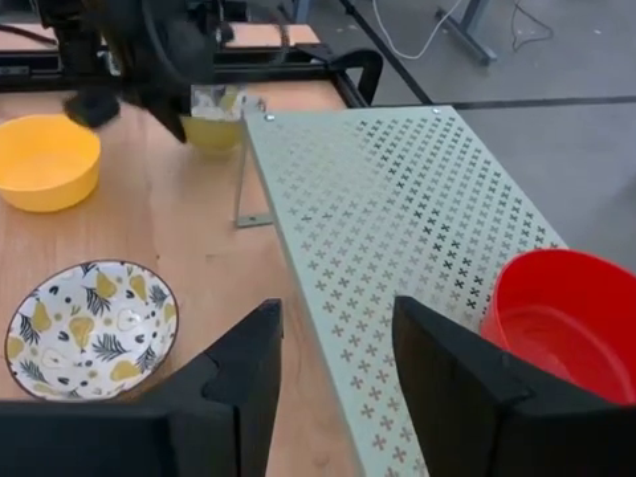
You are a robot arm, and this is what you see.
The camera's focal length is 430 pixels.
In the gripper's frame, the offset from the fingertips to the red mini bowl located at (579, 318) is 18 centimetres right, 9 centimetres down and 15 centimetres forward.
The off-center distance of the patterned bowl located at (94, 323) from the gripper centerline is 18 centimetres left.
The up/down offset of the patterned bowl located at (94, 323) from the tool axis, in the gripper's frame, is 14 centimetres down.
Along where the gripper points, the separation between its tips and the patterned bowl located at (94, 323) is 22 centimetres.
